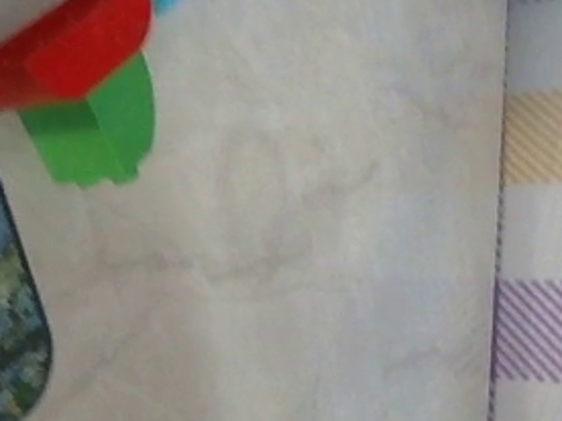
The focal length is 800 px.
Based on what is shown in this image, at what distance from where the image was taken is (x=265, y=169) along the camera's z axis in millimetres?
377

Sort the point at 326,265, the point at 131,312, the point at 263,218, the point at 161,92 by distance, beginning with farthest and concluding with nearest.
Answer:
the point at 326,265
the point at 263,218
the point at 161,92
the point at 131,312

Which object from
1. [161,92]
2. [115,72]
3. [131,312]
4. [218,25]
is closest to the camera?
[115,72]

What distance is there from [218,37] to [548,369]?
486 millimetres

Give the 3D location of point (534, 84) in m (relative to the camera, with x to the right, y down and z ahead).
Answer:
(0.232, -0.116, 0.765)

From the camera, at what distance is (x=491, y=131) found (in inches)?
27.02

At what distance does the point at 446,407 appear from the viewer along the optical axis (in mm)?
575

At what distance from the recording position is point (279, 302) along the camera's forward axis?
38.4cm

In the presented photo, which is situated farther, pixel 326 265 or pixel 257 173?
pixel 326 265

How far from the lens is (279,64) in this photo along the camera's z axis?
15.44 inches

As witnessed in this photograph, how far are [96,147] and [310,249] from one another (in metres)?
0.185

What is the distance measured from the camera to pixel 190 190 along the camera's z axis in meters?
0.326

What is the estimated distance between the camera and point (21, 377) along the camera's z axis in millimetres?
154

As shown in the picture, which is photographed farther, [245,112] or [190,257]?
[245,112]

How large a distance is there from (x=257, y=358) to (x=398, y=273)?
0.549 feet

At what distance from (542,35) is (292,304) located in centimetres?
49.2

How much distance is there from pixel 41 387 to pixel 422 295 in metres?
0.407

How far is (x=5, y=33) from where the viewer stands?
0.810ft

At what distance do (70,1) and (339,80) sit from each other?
0.208 m

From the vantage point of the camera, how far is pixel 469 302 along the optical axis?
622 mm

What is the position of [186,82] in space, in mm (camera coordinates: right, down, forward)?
(-39, -52, 327)

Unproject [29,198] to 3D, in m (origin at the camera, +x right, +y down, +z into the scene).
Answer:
(-0.081, -0.004, 0.252)

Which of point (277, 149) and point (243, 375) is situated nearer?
point (243, 375)
